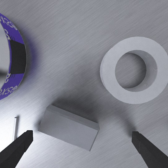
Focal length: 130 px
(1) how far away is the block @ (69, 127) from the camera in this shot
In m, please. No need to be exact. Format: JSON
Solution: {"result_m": 0.11}
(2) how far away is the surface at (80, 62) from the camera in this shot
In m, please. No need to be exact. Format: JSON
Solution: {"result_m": 0.12}
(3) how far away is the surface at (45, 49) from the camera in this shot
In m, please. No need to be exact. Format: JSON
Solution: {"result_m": 0.12}
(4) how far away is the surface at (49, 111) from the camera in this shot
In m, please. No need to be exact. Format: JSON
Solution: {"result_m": 0.11}
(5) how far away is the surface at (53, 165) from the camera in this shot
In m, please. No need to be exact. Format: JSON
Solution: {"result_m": 0.13}
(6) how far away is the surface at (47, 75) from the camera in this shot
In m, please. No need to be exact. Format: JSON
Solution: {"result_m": 0.12}
